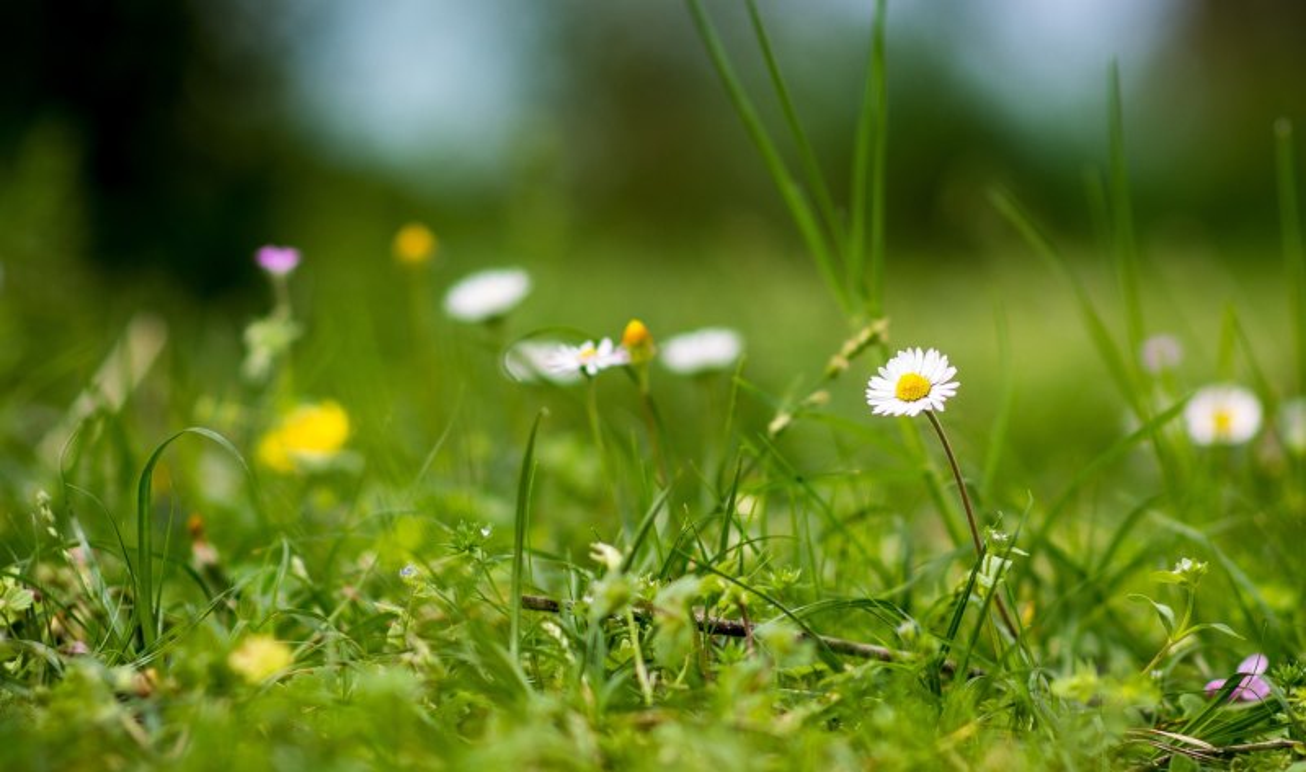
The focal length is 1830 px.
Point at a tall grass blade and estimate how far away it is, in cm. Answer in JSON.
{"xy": [1123, 212], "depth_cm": 50.5}
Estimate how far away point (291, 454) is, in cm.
56.0
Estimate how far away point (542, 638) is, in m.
0.39
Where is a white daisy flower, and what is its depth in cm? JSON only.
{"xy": [911, 384], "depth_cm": 37.9}
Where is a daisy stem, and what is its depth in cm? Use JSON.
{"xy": [970, 516], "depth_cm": 37.6}
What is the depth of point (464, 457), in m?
0.58
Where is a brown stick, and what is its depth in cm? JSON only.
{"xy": [746, 632], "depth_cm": 37.5}
